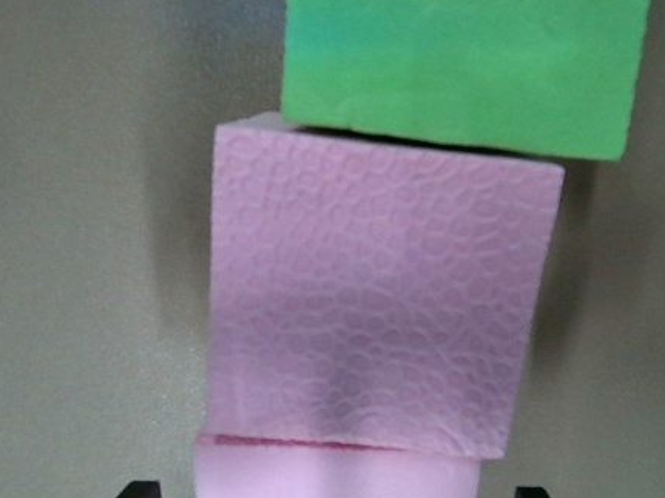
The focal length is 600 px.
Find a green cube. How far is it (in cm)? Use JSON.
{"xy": [442, 30], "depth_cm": 9.6}
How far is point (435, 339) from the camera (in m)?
0.11
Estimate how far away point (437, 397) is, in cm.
11.3
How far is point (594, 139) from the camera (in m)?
0.10
